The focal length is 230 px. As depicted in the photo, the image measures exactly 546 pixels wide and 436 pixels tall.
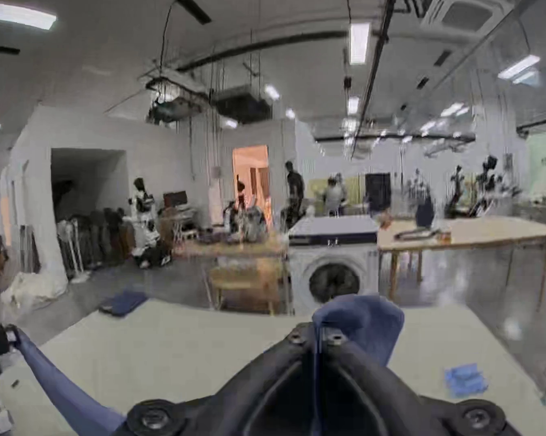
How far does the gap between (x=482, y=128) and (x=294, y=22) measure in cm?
546.2

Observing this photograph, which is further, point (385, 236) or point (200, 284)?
point (200, 284)

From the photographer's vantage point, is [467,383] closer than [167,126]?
Yes

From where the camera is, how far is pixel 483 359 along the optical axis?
1.447 feet

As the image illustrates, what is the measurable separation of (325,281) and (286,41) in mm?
3969

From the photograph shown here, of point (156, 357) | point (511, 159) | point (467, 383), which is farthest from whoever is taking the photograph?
point (511, 159)

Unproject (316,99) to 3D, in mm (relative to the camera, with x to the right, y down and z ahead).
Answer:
(1493, -4540, 7913)

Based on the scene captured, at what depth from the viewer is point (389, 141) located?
24.062ft

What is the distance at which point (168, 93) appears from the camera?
514.1cm

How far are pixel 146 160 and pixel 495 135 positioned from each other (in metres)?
9.061

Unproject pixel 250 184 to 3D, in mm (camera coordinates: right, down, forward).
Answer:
(-679, -999, 6859)

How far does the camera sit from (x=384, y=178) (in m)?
7.270

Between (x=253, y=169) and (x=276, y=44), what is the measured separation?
3810 millimetres

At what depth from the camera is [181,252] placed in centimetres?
180.8

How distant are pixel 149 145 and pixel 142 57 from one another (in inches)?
95.24

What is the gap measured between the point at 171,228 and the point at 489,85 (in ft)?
29.396

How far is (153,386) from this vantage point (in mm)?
602

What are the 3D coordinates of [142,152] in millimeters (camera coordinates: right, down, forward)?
(-3275, -1596, 5066)

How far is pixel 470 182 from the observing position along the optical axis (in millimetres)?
4724

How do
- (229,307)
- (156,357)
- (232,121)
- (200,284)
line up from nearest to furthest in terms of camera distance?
(156,357) → (229,307) → (200,284) → (232,121)

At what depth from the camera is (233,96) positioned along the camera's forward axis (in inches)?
198.87

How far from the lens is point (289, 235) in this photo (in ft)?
4.974
